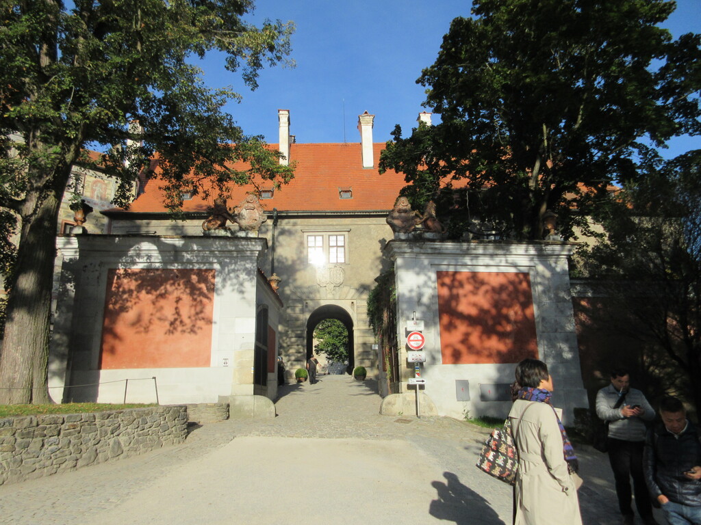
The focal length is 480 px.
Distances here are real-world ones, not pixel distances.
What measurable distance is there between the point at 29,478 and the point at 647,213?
1341 cm

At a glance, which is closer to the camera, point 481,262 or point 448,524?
point 448,524

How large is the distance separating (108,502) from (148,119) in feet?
29.0

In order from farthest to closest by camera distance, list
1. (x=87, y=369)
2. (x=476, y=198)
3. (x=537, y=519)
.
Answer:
1. (x=476, y=198)
2. (x=87, y=369)
3. (x=537, y=519)

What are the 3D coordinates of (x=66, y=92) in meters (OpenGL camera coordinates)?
(-5.60, 3.35, -9.41)

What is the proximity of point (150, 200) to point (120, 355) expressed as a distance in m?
17.3

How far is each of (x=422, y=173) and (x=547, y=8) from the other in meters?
6.21

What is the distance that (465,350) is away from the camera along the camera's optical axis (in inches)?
494

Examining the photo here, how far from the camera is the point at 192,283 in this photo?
39.8 feet

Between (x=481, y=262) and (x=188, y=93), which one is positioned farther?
(x=481, y=262)

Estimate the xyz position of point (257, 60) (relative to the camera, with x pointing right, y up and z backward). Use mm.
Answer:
(-2345, 5076, -11992)

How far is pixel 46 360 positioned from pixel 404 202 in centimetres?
893

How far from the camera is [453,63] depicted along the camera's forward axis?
1565 centimetres

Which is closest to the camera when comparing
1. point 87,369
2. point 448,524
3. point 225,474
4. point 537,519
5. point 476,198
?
point 537,519

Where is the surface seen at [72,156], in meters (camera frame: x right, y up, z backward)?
(-5.60, 2.14, -9.62)

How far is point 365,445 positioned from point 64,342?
7951 mm

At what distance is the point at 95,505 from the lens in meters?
5.22

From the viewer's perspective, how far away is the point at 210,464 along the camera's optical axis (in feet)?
22.6

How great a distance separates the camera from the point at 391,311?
13.8 meters

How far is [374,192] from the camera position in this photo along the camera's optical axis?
2791 cm

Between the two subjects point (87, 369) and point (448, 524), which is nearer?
point (448, 524)

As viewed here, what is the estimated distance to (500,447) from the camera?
337 centimetres

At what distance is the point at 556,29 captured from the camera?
43.0 ft
